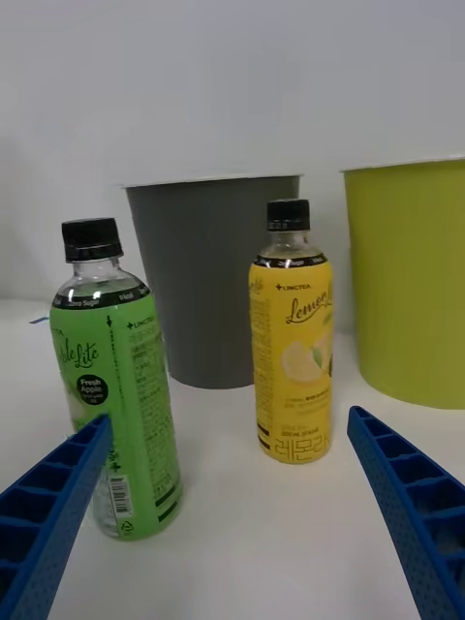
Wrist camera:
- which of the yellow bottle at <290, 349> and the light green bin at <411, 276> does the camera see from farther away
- Of the yellow bottle at <290, 349> and the light green bin at <411, 276>, the one with the larger depth is the light green bin.
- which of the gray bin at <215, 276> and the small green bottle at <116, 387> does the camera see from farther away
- Of the gray bin at <215, 276> and the small green bottle at <116, 387>, the one with the larger depth is the gray bin.
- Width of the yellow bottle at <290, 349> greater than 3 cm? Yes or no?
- Yes
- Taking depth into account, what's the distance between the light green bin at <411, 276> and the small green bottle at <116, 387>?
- Measured point to point, the light green bin at <411, 276> and the small green bottle at <116, 387> are 10.4 in apart.
